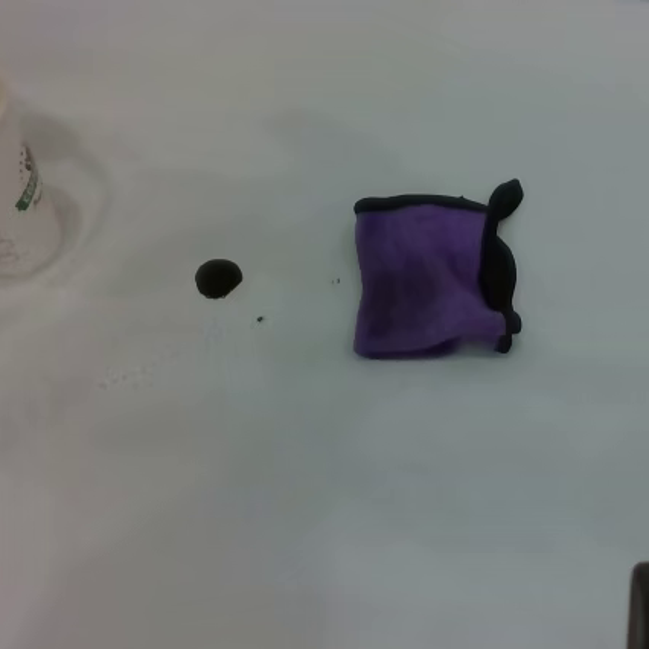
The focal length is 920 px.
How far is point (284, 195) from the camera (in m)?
0.636
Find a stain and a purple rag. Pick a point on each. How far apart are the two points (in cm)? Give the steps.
Stain: at (220, 274), depth ≈ 60.4 cm
Purple rag: at (436, 265), depth ≈ 57.5 cm
Difference across the image ≈ 14.1 cm
Depth difference = 60.4 - 57.5 = 2.9 cm
Distance = sqrt(difference across the image^2 + depth difference^2) = sqrt(14.1^2 + 2.9^2) = 14.4 cm
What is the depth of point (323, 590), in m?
0.489
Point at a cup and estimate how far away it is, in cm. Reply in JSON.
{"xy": [20, 227], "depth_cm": 57.9}
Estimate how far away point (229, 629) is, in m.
0.481
